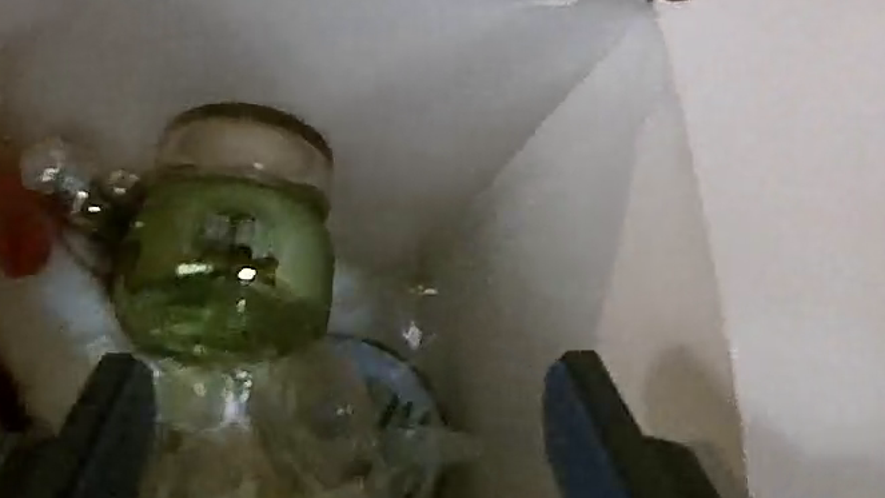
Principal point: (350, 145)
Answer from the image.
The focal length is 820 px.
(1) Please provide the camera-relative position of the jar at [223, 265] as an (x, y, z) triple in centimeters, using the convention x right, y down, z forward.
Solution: [-2.6, 2.3, 16.4]
